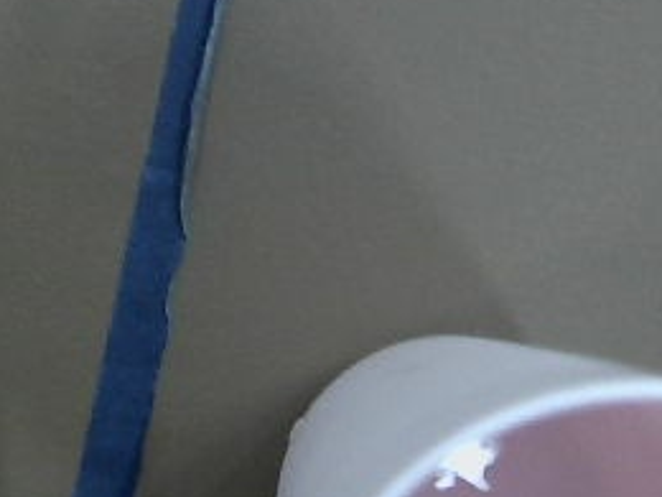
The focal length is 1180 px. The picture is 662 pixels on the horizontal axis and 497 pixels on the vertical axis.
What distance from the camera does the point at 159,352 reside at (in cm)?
20.4

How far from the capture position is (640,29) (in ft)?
0.697

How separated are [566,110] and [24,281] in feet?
0.323

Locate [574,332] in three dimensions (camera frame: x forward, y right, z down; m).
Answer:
(0.215, 0.042, 0.014)

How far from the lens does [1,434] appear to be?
0.659ft

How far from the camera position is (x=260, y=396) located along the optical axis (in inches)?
8.17

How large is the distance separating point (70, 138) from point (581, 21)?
0.300ft

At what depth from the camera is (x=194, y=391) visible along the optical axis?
20.5cm

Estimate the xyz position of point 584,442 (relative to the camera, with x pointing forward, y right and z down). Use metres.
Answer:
(0.219, 0.044, 0.033)

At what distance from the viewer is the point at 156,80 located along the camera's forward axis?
199 mm

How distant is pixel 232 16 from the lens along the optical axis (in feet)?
0.657

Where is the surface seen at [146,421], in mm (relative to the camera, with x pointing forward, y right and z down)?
(205, -32, 29)

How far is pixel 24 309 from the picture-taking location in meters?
0.199

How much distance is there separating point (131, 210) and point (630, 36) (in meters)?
0.092

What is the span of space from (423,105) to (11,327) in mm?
80

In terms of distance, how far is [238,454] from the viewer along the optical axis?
20.8cm

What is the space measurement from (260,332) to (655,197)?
0.240 feet

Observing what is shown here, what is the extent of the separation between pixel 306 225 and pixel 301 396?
0.029 meters
